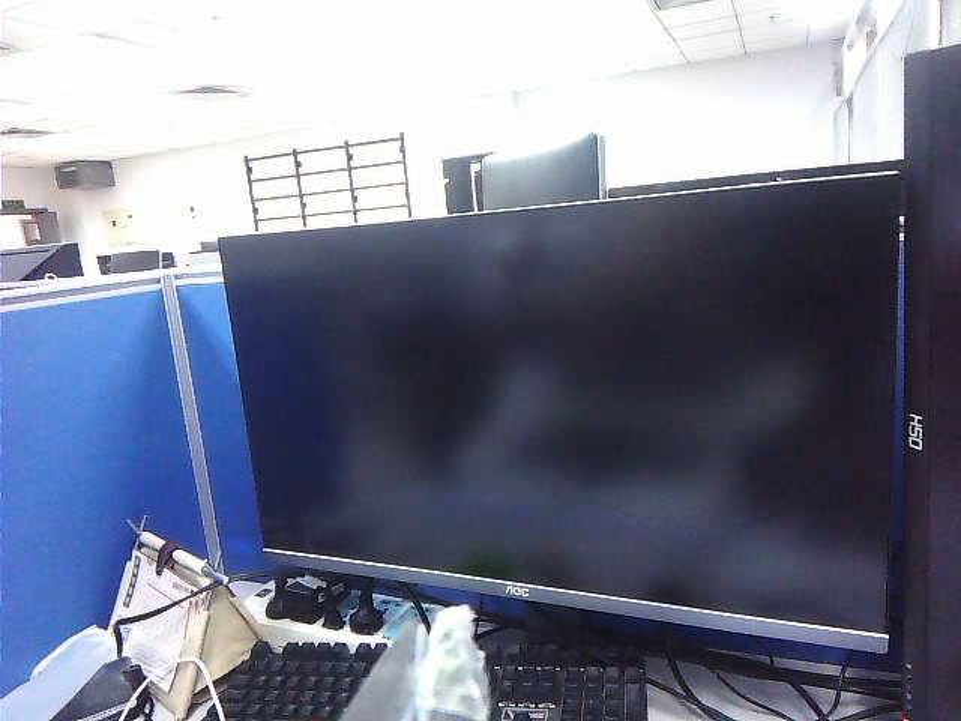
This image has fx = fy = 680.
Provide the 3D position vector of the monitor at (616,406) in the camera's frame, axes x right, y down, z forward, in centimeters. 10.9, 4.1, 58.3
